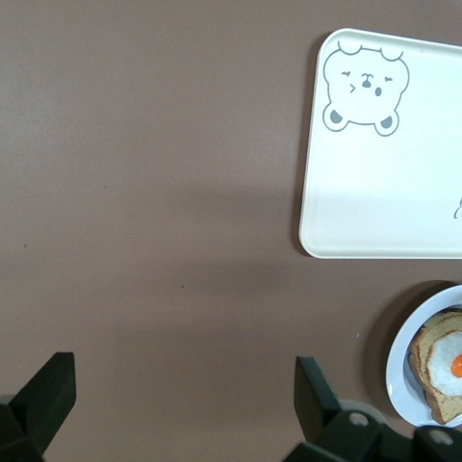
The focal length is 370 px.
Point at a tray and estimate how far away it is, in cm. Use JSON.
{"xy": [410, 164], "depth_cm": 47.6}
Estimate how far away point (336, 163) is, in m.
0.454
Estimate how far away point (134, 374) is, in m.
0.453
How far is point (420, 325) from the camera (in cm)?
49.3
